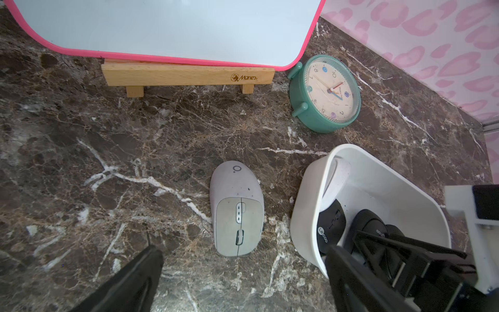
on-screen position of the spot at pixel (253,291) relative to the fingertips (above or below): Below.
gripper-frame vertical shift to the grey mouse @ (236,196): 4.2 centimeters down.
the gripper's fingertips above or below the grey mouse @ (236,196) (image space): Below.
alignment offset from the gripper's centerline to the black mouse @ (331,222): 12.2 centimeters right / 9.8 centimeters down.
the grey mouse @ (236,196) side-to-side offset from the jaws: 0.8 centimeters left.
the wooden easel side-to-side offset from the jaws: 11.3 centimeters left.
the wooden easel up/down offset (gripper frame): 7.7 centimeters up.
